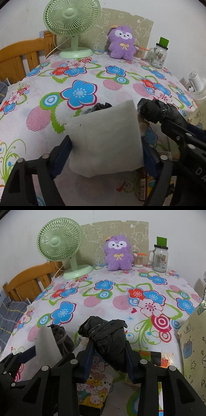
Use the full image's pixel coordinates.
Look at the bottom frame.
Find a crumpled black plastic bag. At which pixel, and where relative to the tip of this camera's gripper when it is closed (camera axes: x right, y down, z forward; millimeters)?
(109,336), offset (-1, -16, -15)

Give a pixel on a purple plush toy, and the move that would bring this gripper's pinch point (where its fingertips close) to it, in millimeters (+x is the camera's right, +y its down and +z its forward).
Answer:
(118, 254), offset (62, -318, 268)

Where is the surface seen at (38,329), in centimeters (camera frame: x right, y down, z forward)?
(-18.6, 4.3, 23.4)

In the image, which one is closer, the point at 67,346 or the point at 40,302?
the point at 67,346

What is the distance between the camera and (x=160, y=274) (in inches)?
14.92

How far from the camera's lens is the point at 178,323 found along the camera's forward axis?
0.178m

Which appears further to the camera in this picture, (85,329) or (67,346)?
(67,346)

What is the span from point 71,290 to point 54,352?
0.295 meters

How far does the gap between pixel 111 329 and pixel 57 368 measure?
3.01 inches

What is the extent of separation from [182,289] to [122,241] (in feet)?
1.182

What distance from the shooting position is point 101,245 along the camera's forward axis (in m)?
0.476

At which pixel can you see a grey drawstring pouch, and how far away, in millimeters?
(60, 336), 151 millimeters

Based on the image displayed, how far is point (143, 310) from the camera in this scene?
0.739 ft

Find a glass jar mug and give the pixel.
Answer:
[160,259]

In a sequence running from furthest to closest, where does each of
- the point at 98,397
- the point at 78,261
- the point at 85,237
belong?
the point at 78,261, the point at 85,237, the point at 98,397

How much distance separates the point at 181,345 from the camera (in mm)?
130

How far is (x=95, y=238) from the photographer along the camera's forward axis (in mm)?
448

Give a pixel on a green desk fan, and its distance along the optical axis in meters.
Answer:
(61,246), 0.308 meters

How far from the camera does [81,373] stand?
2.53 inches

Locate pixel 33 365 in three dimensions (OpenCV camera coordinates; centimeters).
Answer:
(-15.6, 11.2, 15.2)

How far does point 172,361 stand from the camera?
108 mm

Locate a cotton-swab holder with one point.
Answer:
[138,260]

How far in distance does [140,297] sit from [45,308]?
0.310 m
